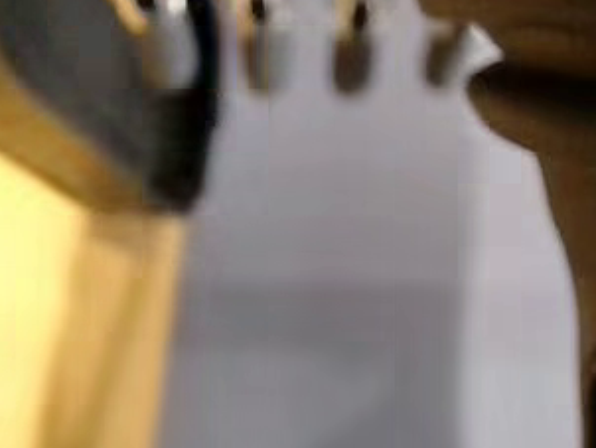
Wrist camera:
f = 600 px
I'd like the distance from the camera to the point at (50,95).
18.1 cm
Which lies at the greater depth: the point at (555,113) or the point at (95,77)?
The point at (95,77)
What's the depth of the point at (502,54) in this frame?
6.3 cm
